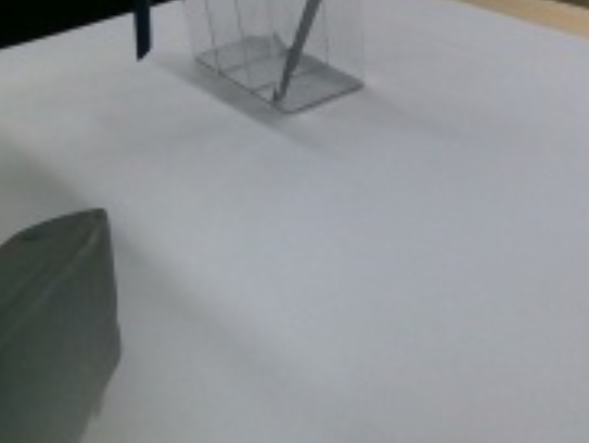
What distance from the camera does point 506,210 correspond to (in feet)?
1.025

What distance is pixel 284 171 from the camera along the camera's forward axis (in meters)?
0.363

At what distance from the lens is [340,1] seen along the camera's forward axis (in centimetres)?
39.7

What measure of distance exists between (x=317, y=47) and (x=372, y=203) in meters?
0.123

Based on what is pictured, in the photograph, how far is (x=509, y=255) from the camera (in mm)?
285

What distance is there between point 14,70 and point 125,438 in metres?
0.373

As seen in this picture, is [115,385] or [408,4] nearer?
[115,385]

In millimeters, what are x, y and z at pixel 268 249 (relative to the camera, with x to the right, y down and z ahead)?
(-11, 12, 311)

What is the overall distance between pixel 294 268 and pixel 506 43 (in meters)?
0.261

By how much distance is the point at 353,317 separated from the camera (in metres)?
0.269

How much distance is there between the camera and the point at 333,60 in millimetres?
413

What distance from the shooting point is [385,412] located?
0.230 meters

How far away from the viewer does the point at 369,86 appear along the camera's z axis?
0.433m

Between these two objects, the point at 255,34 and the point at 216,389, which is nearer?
the point at 216,389

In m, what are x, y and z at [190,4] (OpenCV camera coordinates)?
(-0.067, -0.141, 0.463)

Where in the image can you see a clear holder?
(268, 1)

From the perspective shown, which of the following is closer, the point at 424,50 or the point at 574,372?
the point at 574,372

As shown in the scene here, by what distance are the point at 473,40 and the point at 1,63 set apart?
1.145 feet
